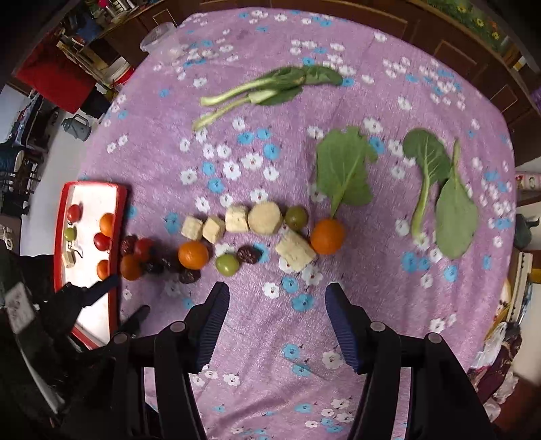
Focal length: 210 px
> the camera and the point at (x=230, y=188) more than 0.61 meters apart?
No.
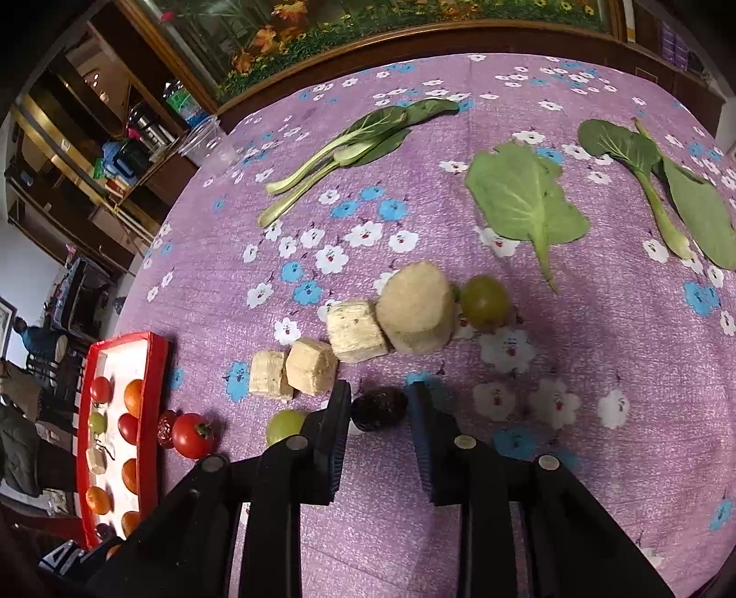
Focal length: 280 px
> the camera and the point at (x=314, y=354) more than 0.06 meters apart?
Yes.
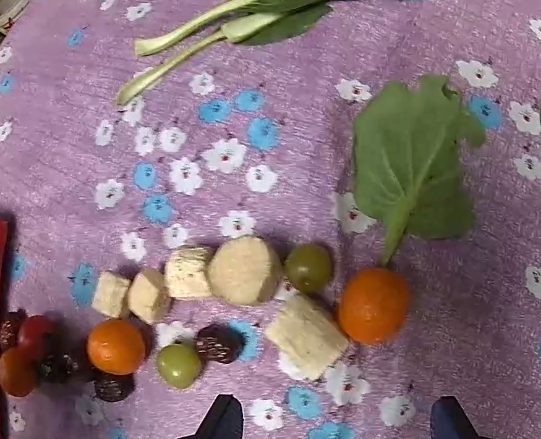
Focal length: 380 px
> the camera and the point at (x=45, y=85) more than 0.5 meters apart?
No.
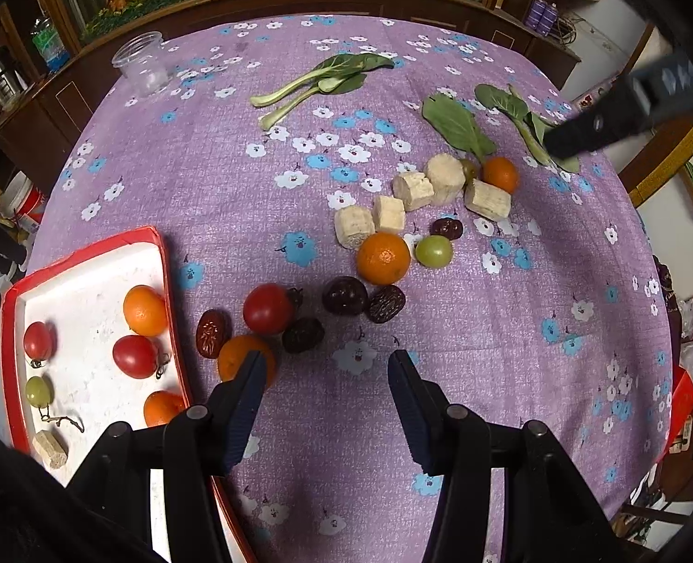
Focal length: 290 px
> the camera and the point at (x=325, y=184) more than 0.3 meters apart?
No.
